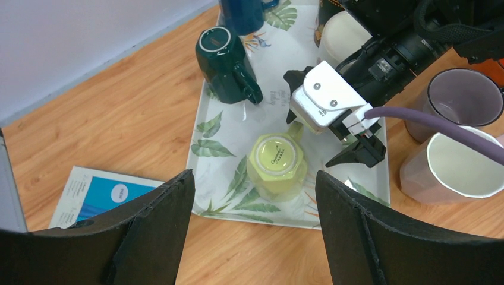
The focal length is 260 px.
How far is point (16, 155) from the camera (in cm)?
47.8
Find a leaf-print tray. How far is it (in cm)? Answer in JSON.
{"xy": [230, 124], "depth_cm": 44.3}
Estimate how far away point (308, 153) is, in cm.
40.9
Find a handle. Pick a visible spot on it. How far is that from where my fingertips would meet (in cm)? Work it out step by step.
Where the fingertips would meet: at (254, 175), depth ≈ 14.9 cm
Handle: at (252, 89), depth ≈ 39.3 cm
Ahead = object depth - fingertip depth = 39.3 - 14.9 = 24.4 cm
Right of the fingertips ≈ -0.4 cm
Down from the fingertips ≈ -10.2 cm
Straight-line distance = √(ahead² + right² + down²) = √(24.4² + (-0.4)² + (-10.2)²) = 26.4 cm
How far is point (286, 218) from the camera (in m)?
0.380
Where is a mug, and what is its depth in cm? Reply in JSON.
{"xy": [221, 54], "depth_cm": 36.1}
